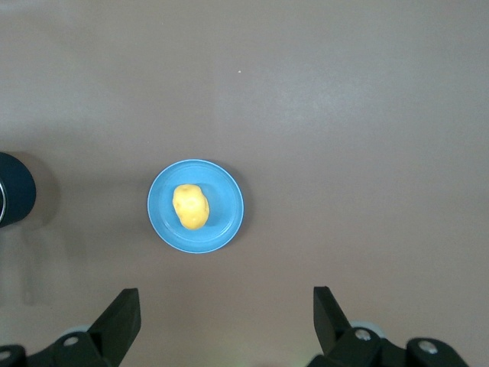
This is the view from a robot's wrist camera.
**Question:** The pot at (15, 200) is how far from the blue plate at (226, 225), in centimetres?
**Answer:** 41.7 cm

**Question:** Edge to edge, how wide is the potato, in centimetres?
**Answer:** 6.4 cm

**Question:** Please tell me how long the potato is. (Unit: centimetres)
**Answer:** 9.1 cm

